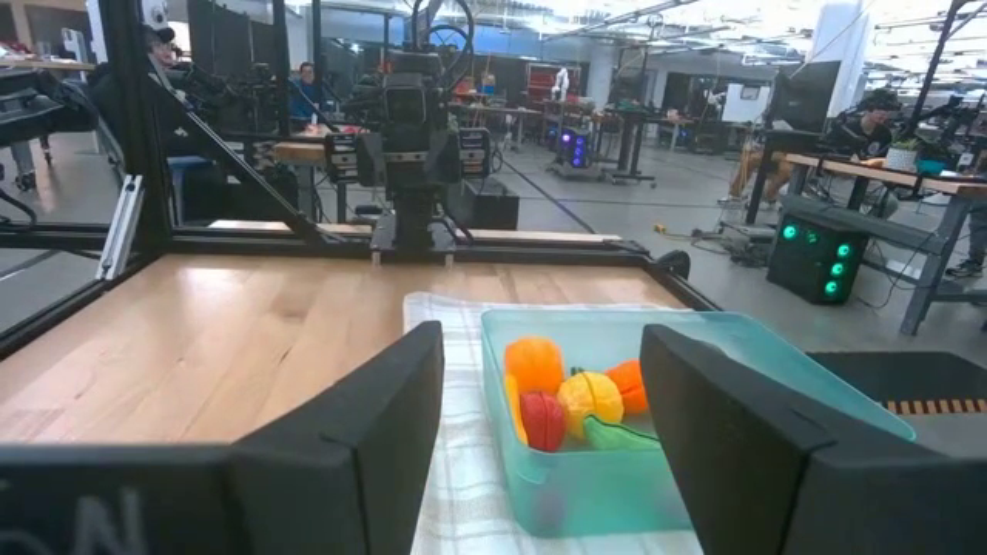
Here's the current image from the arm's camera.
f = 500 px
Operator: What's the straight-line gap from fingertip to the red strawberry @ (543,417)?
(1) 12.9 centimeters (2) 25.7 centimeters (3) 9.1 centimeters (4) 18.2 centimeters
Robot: 2
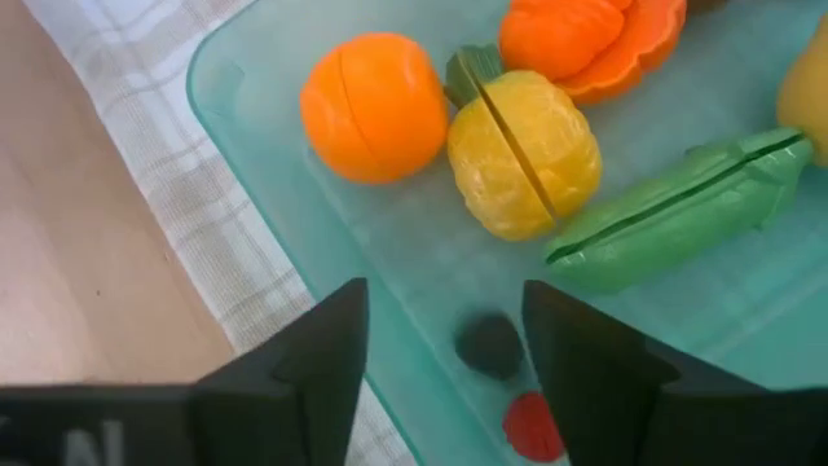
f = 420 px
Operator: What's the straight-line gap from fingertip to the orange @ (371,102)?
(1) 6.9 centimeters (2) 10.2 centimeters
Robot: 1
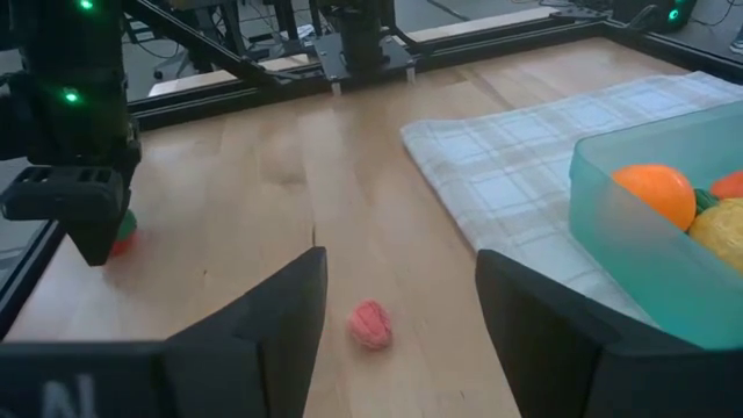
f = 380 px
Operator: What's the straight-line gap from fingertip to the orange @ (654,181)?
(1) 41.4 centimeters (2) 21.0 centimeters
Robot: 2
